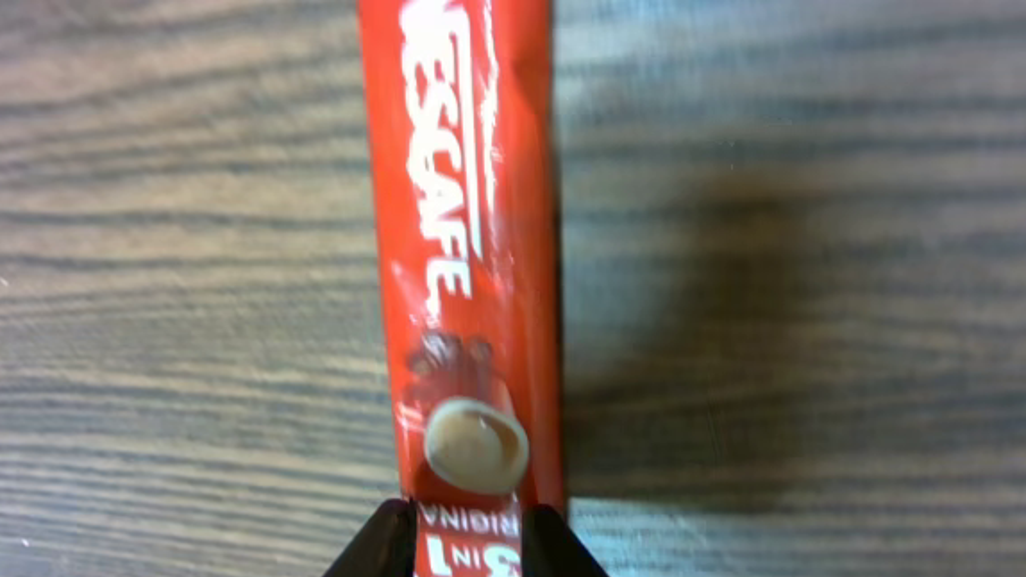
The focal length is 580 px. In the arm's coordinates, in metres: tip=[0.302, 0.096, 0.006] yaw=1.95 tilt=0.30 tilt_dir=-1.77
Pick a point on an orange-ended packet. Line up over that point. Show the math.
Orange-ended packet: pixel (454, 52)
Going straight down, the gripper lands at: (475, 521)
Offset right in the image ≈ -0.003 m
Offset up in the image ≈ 0.072 m
Image right, in the arm's axes = (cos(yaw), sin(yaw)) = (cos(1.95), sin(1.95)) = (-0.370, 0.929)
Image up, in the arm's axes = (-sin(yaw), cos(yaw)) = (-0.929, -0.370)
Move = offset right × image right + offset up × image up = -0.003 × (-0.370, 0.929) + 0.072 × (-0.929, -0.370) = (-0.066, -0.029) m
New position = tip + move = (0.302, 0.096) + (-0.066, -0.029) = (0.236, 0.067) m
Length of the move = √((-0.066)² + (-0.029)²) = 0.072 m
Lined up before moving (within 0.02 m)? 0.072 ≥ 0.02, so no
